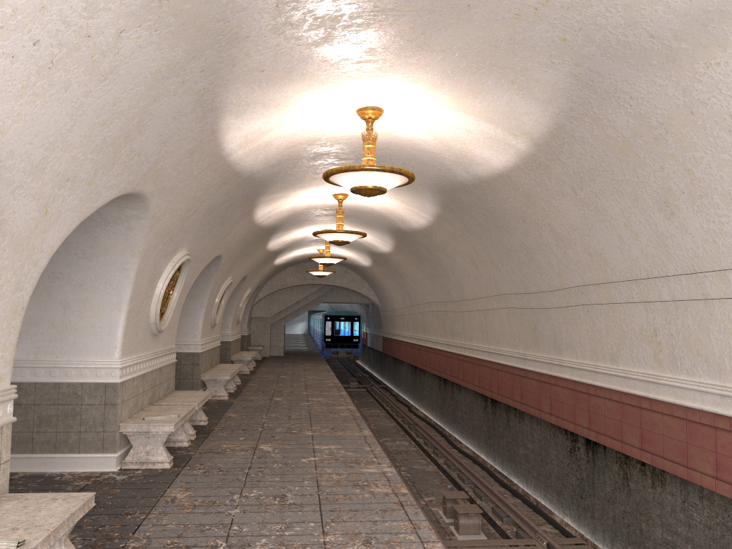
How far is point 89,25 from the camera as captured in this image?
130 inches

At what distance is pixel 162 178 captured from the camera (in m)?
6.03

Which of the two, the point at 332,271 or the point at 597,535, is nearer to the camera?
the point at 597,535

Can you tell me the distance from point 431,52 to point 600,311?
12.4ft

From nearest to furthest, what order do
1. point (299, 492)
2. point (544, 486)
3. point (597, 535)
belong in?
point (299, 492) → point (597, 535) → point (544, 486)

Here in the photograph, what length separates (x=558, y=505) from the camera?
891 centimetres

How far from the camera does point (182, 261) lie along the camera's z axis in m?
8.60

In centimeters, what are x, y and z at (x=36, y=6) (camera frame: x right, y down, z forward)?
(-150, -122, 289)

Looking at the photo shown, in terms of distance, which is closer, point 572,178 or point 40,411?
point 572,178

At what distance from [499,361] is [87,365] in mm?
6920

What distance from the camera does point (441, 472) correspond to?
12.0m

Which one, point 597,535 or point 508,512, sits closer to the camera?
point 597,535

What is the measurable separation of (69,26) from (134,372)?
538cm

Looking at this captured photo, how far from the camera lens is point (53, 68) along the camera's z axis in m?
3.35

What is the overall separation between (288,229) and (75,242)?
8.42 m

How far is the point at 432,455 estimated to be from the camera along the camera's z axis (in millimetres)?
12914

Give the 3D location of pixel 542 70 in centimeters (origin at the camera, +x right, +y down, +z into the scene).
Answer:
(144, -166, 515)

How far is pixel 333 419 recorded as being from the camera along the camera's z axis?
10.8 meters

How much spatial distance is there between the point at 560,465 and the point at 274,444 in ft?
13.1

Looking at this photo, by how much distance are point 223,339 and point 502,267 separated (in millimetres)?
11160

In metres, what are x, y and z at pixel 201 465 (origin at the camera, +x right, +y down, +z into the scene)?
(-1.91, 2.22, 7.39)

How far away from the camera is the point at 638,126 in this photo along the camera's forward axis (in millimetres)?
5053

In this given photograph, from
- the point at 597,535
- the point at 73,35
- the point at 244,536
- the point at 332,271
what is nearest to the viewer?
the point at 73,35
